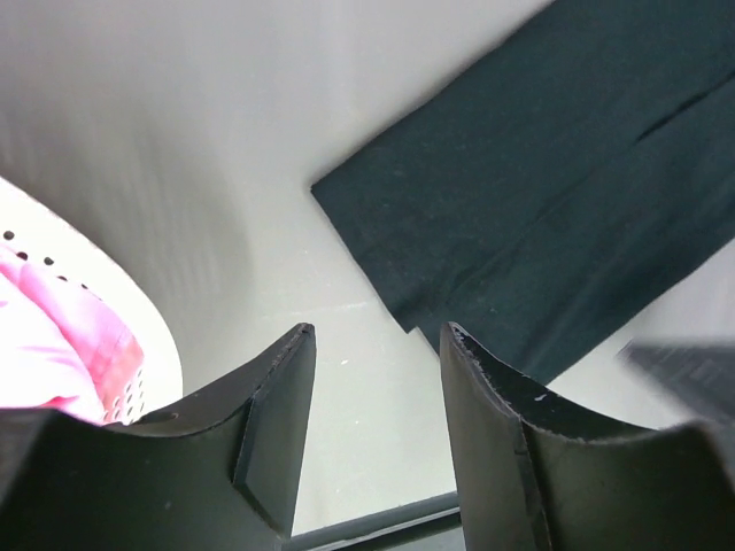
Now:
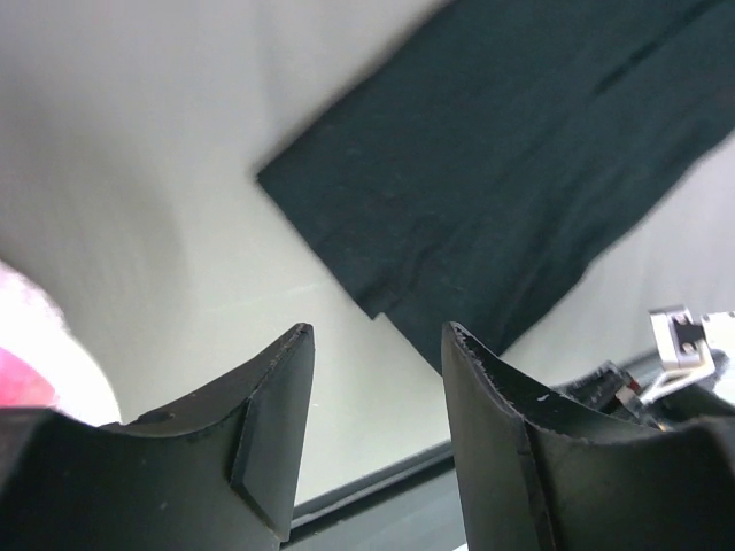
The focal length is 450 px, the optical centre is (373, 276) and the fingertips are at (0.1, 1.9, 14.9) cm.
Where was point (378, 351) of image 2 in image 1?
[414, 369]
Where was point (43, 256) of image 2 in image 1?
[138, 251]
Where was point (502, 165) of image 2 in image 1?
[542, 199]
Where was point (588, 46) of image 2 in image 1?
[630, 93]
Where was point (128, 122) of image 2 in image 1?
[214, 142]
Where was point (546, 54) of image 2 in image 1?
[587, 99]
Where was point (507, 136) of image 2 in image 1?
[547, 171]
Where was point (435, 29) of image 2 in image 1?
[479, 71]
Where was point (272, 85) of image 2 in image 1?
[332, 111]
